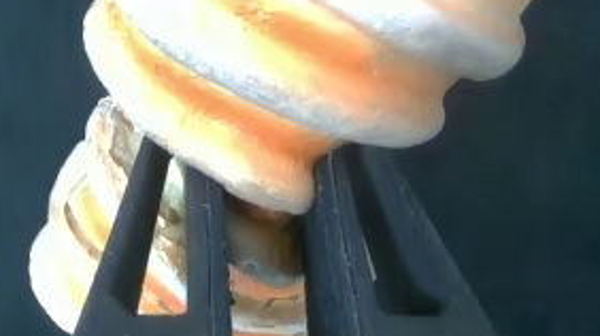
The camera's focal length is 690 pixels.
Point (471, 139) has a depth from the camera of 8 in.
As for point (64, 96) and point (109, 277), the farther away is point (64, 96).
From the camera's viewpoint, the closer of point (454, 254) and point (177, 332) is point (177, 332).
